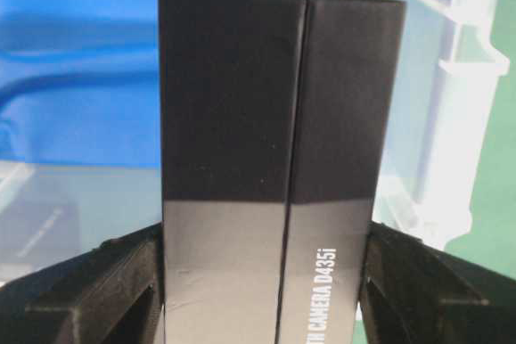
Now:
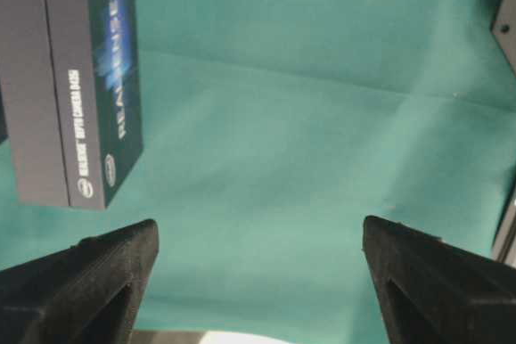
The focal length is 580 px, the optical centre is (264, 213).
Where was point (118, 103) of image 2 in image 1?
out of view
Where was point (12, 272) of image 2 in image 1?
on the gripper
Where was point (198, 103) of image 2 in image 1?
hidden
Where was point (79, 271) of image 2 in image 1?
on the gripper
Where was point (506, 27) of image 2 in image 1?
out of view
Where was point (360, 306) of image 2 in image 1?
out of view
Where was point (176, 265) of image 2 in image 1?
out of view
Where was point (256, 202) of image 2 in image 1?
out of view
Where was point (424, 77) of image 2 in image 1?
out of view
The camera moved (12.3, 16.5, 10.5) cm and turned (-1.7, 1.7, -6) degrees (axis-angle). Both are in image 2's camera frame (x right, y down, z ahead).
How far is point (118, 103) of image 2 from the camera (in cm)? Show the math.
In image 1: out of view, so can't triangulate
Depth by eye ~ 35.6 cm
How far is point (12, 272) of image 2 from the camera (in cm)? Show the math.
In image 1: it moves with the camera, so can't triangulate
Depth by eye ~ 11.0 cm
